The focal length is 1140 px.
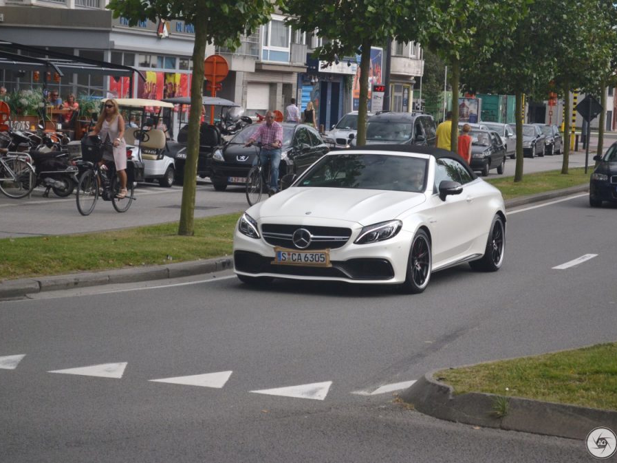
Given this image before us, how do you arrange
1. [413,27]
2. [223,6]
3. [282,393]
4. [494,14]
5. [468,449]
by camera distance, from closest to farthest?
[468,449]
[282,393]
[223,6]
[413,27]
[494,14]

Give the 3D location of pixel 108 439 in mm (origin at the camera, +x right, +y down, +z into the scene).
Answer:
(-1049, 1093, 5998)

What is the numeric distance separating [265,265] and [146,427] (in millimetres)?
5337

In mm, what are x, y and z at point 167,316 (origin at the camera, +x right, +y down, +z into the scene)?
(-1238, 749, 10046)

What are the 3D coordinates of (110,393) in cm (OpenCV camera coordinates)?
(-122, 100, 707)

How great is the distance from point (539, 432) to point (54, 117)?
25.1 m

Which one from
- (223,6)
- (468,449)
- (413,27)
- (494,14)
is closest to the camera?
(468,449)

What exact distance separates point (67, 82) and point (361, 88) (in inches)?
793

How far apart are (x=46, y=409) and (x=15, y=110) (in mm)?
20534

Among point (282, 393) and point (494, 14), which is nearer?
point (282, 393)

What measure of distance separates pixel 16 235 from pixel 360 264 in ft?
18.5

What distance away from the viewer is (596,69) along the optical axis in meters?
35.2

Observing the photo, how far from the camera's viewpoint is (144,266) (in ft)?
41.8

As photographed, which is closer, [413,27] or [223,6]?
[223,6]

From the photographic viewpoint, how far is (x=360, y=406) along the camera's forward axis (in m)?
6.86

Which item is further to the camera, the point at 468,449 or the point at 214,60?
the point at 214,60

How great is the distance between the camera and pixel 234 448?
231 inches

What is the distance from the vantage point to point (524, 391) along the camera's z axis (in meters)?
6.62

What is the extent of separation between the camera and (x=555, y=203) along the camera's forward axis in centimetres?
2700

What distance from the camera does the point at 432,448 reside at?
5969mm

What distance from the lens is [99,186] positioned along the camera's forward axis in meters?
18.5

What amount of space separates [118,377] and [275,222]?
407 centimetres

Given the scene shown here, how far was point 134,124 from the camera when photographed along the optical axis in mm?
26320
